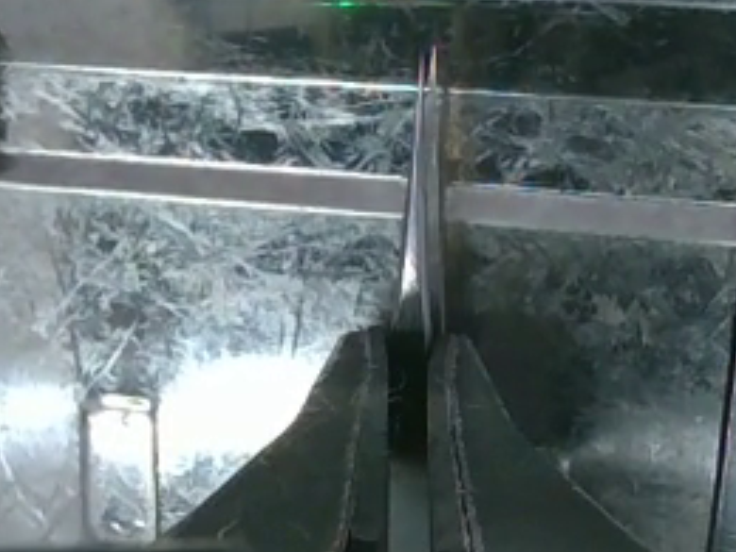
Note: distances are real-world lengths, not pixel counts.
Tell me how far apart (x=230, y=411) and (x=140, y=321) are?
1.8 cm

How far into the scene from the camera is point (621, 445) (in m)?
0.146

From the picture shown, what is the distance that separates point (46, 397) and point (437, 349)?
0.204 feet

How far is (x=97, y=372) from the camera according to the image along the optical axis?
162 millimetres

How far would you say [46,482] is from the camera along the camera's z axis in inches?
6.64

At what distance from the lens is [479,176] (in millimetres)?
142

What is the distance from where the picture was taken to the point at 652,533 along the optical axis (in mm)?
148

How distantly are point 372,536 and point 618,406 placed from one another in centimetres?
6.8

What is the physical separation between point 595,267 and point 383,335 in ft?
0.094

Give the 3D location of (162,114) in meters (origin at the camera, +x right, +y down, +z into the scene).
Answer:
(-0.027, -0.022, 0.149)

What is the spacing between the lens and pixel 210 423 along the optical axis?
16.0cm

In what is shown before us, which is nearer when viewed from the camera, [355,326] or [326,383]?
[326,383]

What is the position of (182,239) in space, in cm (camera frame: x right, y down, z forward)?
(-2.5, -0.5, 15.3)

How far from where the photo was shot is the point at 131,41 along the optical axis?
0.483 ft

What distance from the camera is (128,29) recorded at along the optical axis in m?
0.147

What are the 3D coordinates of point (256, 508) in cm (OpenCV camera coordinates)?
(-0.9, 1.8, 8.9)

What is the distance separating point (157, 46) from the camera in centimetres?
14.7

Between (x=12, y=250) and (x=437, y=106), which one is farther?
(x=12, y=250)

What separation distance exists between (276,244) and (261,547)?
74 mm

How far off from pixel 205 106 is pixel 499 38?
1.58 inches
